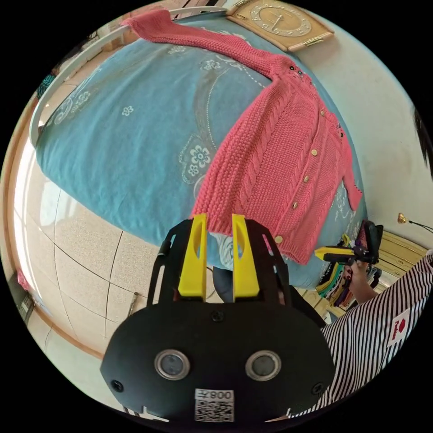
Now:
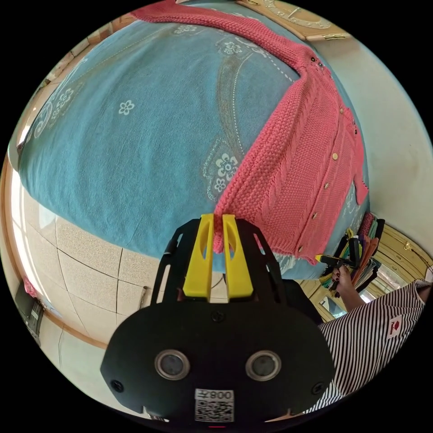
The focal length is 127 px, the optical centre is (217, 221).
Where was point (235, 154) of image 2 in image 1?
[207, 146]
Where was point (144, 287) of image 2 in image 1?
[135, 294]
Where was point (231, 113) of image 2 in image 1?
[205, 115]
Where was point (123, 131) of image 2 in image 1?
[123, 127]
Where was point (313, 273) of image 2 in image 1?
[307, 279]
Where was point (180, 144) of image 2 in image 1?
[163, 137]
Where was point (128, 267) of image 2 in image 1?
[121, 270]
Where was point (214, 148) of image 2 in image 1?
[188, 140]
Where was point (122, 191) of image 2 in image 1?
[116, 170]
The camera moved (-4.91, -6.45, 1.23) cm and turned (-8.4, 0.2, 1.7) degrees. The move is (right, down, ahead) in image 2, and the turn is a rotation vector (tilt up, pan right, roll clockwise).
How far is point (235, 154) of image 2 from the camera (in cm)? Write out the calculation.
In image 1: (207, 146)
Lens distortion: too large to triangulate
Estimated depth ≈ 16.8 cm
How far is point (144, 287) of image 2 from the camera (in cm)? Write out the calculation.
In image 1: (135, 294)
Lens distortion: too large to triangulate
Estimated depth ≈ 84.0 cm
